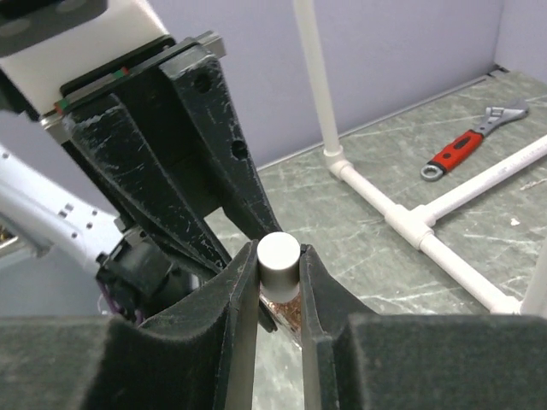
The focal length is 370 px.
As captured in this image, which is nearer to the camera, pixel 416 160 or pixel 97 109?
pixel 97 109

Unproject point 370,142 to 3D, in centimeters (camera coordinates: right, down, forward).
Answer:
(18.4, -11.8, 69.0)

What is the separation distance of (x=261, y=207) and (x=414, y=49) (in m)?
0.691

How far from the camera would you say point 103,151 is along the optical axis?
0.141 meters

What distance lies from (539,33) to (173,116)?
771mm

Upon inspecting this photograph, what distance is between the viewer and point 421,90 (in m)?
0.779

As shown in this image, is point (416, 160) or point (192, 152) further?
point (416, 160)

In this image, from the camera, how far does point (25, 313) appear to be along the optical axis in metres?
0.630

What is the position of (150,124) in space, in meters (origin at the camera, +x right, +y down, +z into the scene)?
(-0.050, -0.033, 0.156)

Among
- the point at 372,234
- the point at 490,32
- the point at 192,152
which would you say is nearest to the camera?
the point at 192,152

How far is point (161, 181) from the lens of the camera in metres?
0.155

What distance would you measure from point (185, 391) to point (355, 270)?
47.0 centimetres

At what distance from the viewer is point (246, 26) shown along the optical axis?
0.613m

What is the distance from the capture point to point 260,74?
66.8cm

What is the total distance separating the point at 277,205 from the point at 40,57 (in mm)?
519

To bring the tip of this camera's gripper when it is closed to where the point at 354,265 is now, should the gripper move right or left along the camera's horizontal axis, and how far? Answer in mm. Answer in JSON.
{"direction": "right", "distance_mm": 110}

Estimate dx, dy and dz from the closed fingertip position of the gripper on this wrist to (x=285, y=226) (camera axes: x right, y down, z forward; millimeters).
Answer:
(17, 17, 453)

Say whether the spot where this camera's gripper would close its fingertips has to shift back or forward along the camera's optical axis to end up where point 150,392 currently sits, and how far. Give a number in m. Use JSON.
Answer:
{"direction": "back", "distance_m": 0.105}

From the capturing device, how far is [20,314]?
24.88 inches

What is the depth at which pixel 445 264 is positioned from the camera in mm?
445

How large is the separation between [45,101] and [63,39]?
0.080 ft

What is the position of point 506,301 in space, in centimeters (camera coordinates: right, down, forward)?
(25.0, 10.3, 38.2)

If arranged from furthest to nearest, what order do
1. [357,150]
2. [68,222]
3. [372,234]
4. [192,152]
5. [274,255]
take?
[357,150]
[372,234]
[68,222]
[192,152]
[274,255]

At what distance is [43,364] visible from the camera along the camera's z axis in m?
0.033

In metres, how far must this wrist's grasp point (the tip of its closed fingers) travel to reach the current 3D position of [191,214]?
0.043

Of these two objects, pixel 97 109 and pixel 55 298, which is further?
pixel 55 298

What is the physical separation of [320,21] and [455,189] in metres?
0.367
